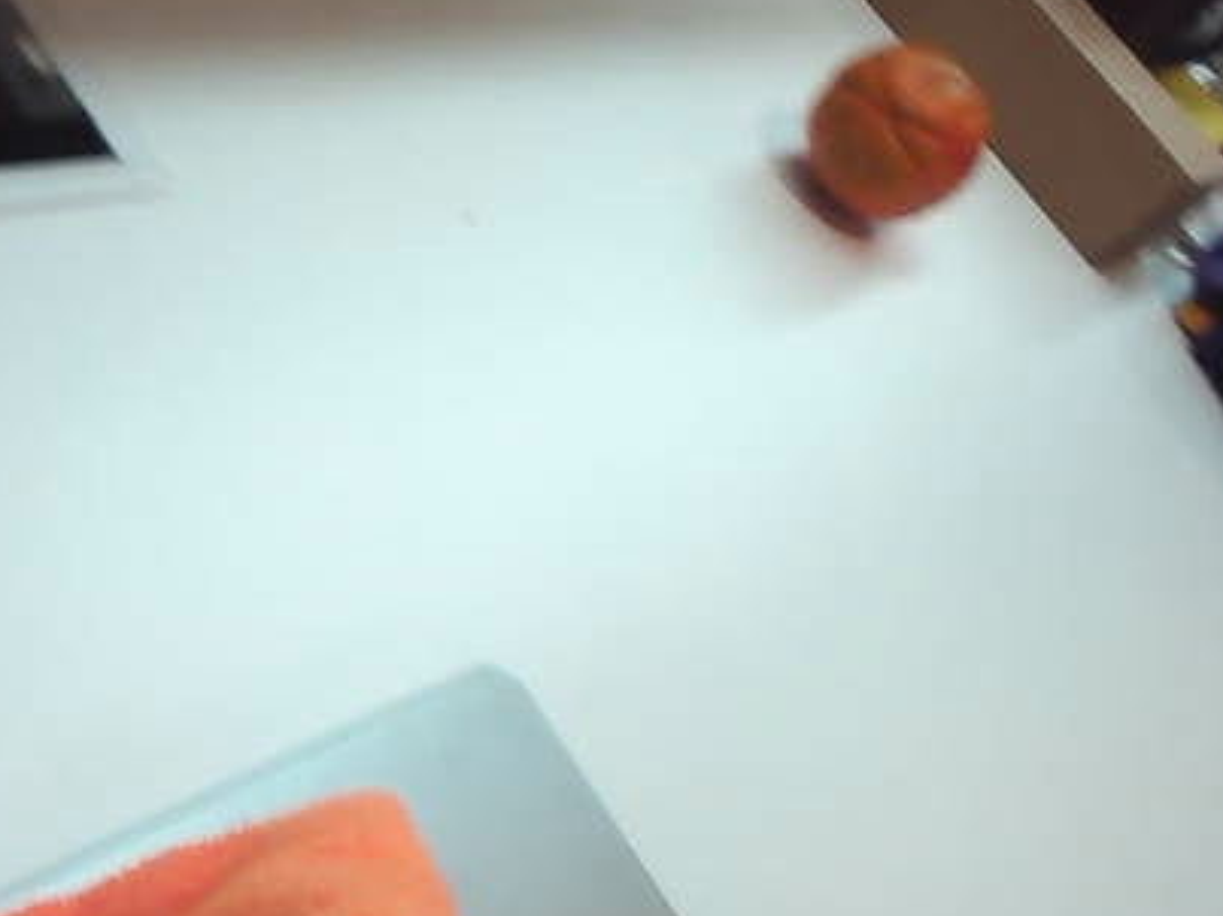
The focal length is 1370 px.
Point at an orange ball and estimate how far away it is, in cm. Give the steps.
Pixel: (896, 131)
Edge pixels: (837, 74), (955, 192)
Size in pixels = sqrt((955 - 837)**2 + (192 - 74)**2) = 167 px
Physical size ~ 7.3 cm
Depth = focal length * physical size / size in pixels = 1370 * 7.3 / 167 = 59.9 cm
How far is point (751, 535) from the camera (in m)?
0.47
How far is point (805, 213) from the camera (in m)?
0.62
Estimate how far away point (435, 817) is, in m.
0.32
